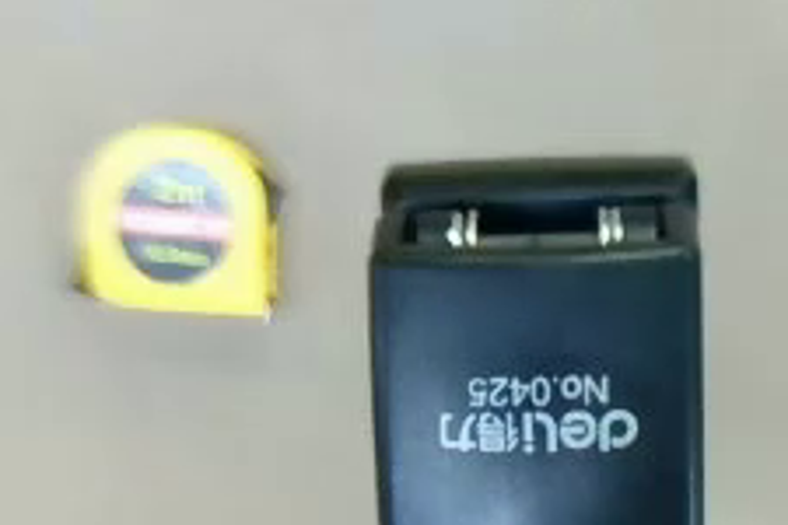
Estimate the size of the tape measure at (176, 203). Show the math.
Actual span ≈ 5.7 cm
Edge pixels: (176, 127), (176, 309)
Span in pixels = 309 − 127 = 182 px
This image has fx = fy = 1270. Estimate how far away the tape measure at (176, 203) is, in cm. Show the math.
Depth = focal length × actual span ÷ span in pixels = 1270 × 5.7 ÷ 182 = 39.8 cm
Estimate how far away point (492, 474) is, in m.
0.098
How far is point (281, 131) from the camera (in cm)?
39.8
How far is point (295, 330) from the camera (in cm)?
41.5
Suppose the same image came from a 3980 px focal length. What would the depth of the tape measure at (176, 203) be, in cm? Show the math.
Depth = focal length × actual span ÷ span in pixels = 3980 × 5.7 ÷ 182 = 124.6 cm
